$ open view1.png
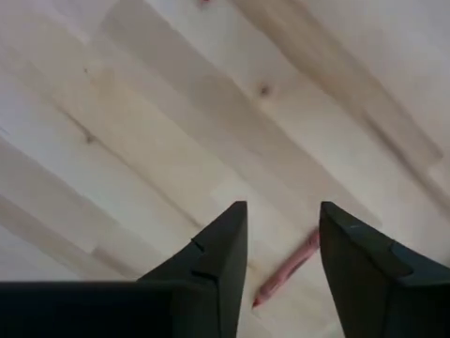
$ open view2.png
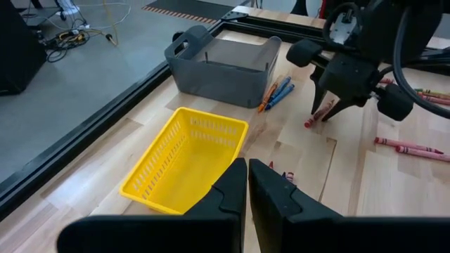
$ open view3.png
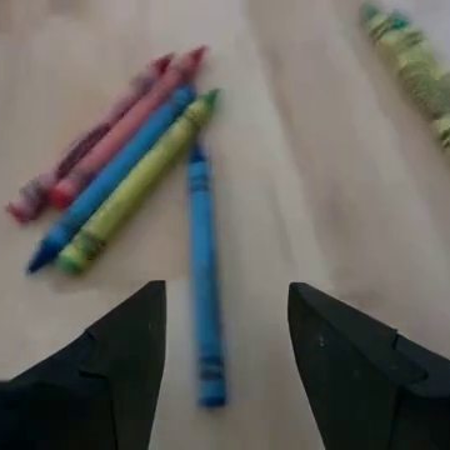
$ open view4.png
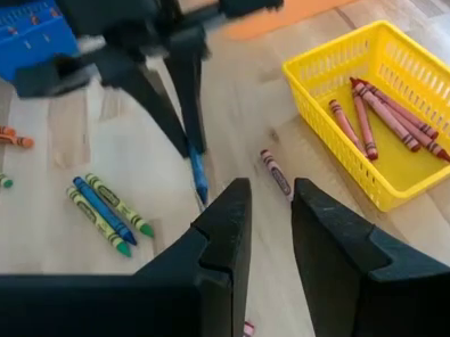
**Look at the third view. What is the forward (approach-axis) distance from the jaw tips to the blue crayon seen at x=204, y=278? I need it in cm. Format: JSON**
{"result_cm": 1.9}

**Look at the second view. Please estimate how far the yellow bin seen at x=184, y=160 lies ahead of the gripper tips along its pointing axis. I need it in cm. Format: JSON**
{"result_cm": 21.3}

